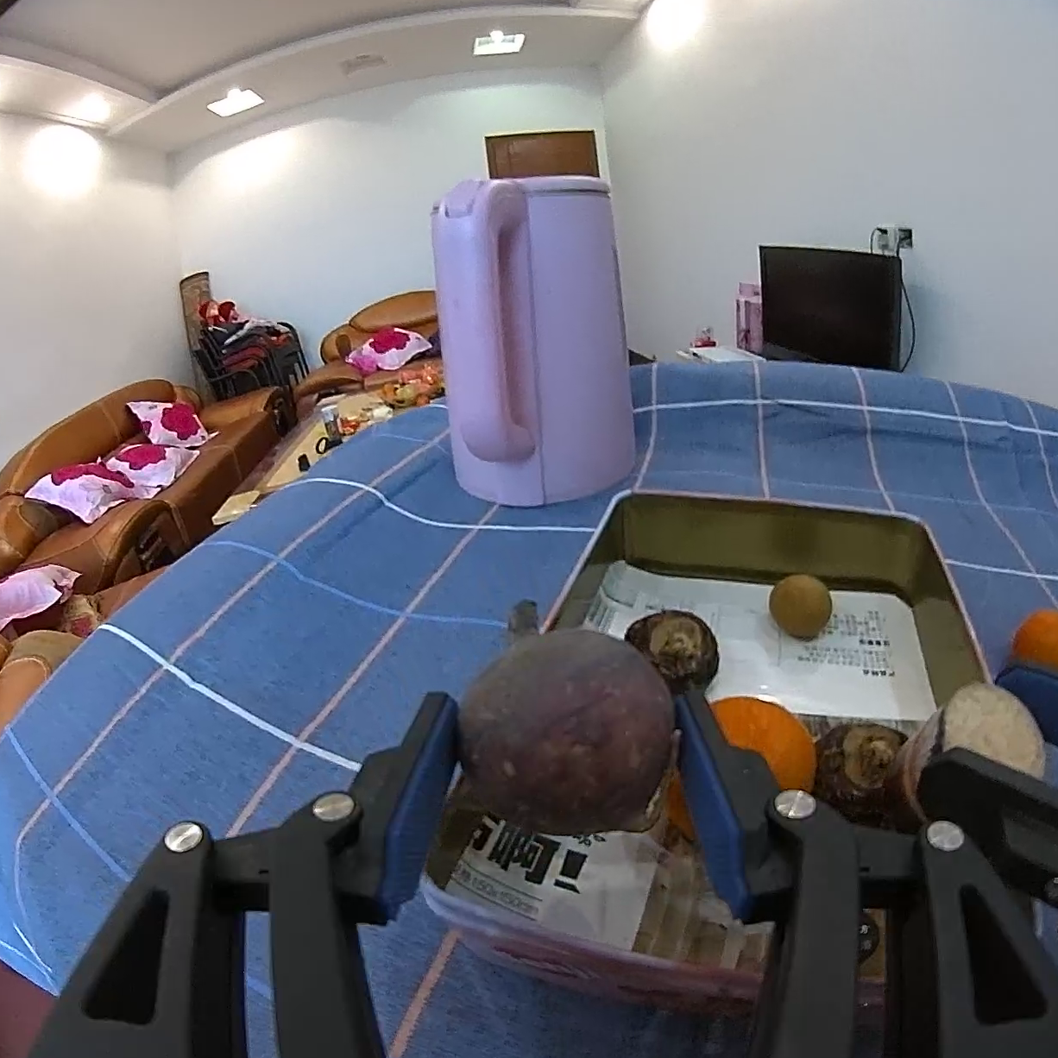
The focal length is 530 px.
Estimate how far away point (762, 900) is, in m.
0.063
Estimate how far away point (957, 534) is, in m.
0.268
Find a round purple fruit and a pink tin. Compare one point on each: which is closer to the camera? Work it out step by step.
Round purple fruit: at (566, 727), depth ≈ 9.6 cm
Pink tin: at (762, 510), depth ≈ 23.0 cm
Compare the depths: 9.6 < 23.0
Closer to the camera: round purple fruit
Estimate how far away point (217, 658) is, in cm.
21.0
